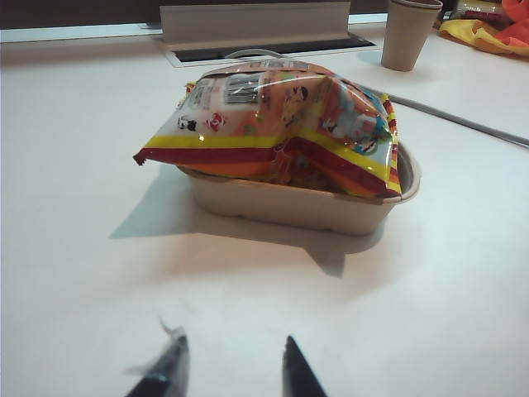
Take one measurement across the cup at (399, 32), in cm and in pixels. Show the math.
Real span ~ 6.3 cm
Edges: (385, 31), (427, 36)
Apparent span = sqrt((427 - 385)**2 + (36 - 31)**2) = 42 px
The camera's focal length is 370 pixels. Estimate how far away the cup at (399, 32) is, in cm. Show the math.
Distance = focal length * real span / apparent span = 370 * 6.3 / 42 = 55.5 cm
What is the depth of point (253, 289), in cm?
24.7
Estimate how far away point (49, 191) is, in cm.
30.5
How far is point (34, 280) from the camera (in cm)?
23.8
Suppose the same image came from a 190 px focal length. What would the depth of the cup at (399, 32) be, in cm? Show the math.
Distance = focal length * real span / apparent span = 190 * 6.3 / 42 = 28.5 cm
